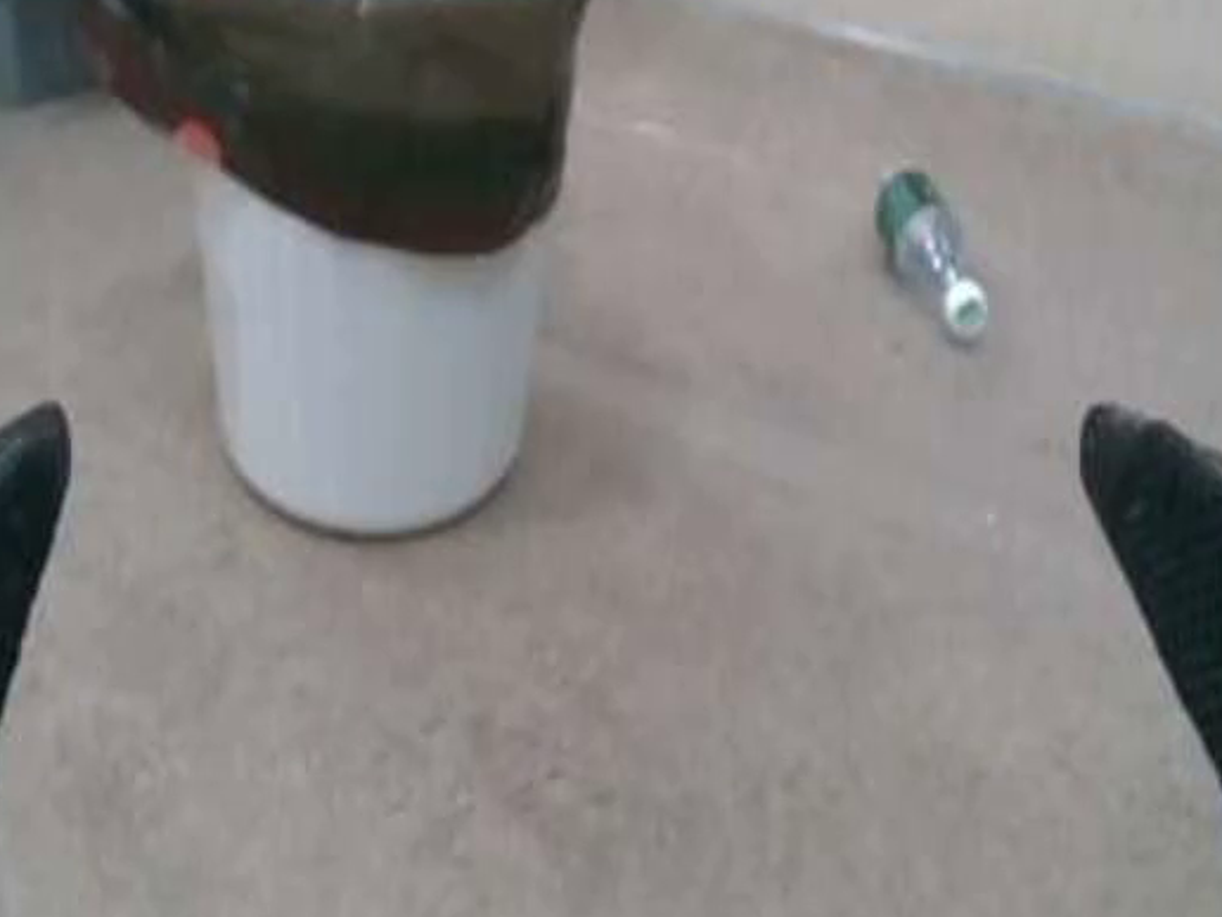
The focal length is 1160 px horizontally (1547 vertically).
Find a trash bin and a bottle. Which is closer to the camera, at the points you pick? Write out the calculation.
Trash bin: pixel (346, 24), depth ≈ 55.6 cm
Bottle: pixel (915, 214), depth ≈ 100.3 cm
Compare the depths: 55.6 < 100.3
Closer: trash bin
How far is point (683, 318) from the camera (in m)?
0.930
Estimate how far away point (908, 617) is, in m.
0.685
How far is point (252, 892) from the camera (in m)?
0.520
